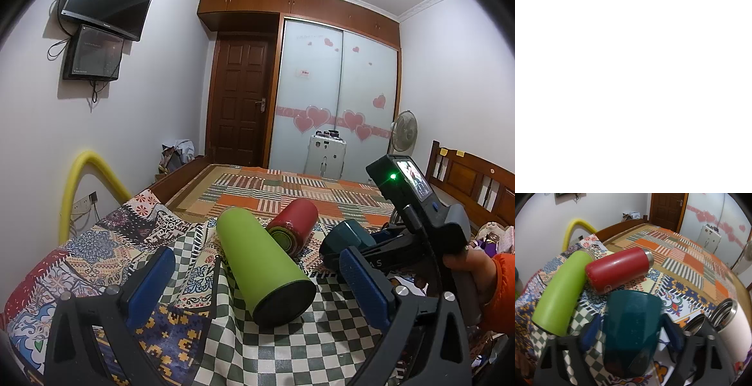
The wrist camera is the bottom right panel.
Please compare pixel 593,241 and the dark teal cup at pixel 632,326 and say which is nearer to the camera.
the dark teal cup at pixel 632,326

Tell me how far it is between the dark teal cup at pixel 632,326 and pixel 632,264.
around 10.5 centimetres

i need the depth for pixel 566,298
around 11.2 centimetres

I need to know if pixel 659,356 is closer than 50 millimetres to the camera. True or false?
false

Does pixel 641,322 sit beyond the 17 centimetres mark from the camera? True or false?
false

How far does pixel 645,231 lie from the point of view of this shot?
around 78.5 centimetres

